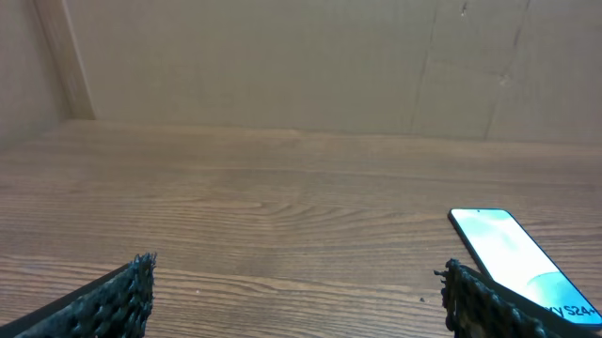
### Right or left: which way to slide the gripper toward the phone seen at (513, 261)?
right

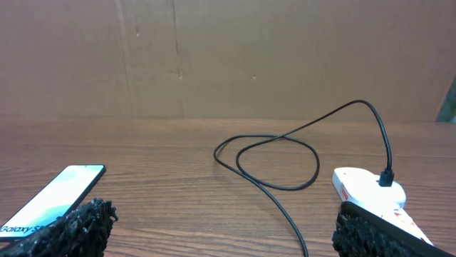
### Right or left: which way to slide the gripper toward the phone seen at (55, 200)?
left

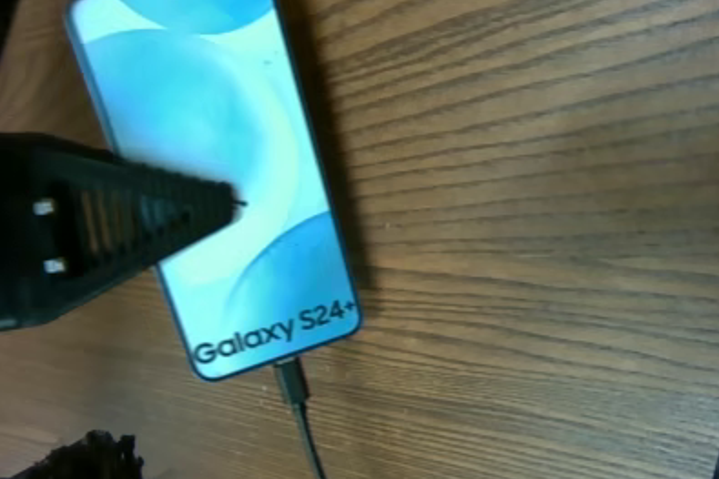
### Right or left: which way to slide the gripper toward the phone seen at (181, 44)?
left

